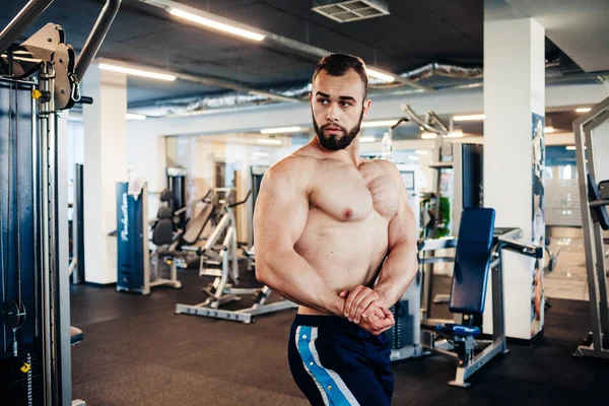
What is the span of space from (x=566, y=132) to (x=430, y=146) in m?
2.57

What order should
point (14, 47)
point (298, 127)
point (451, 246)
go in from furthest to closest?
point (298, 127), point (451, 246), point (14, 47)

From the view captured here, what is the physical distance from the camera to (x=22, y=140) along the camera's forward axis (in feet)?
7.32

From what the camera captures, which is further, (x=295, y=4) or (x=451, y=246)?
(x=295, y=4)

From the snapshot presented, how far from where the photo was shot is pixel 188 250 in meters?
6.24

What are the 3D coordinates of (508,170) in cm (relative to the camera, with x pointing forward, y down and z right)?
(446, -26, 159)

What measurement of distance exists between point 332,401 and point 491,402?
2040 mm

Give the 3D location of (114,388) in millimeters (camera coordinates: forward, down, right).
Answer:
(3449, 1122, -1152)

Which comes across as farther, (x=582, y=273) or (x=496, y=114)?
(x=582, y=273)

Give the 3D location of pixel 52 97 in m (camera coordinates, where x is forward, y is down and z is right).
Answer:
(2.07, -0.38, -0.92)

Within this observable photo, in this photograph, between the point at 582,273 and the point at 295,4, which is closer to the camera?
the point at 295,4

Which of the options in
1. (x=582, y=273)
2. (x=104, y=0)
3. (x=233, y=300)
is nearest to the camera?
(x=104, y=0)

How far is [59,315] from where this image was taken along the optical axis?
2.19 metres

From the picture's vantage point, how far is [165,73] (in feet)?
20.5

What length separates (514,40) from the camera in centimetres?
445

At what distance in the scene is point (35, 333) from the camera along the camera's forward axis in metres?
2.29

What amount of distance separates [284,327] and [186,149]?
20.8ft

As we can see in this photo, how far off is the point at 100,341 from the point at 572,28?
4.63 metres

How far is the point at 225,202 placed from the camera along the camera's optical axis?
20.5ft

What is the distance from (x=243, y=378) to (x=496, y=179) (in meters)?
2.48

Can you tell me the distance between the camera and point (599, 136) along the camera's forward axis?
7750 mm

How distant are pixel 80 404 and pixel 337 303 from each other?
216cm

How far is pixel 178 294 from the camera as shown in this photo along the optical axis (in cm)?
652
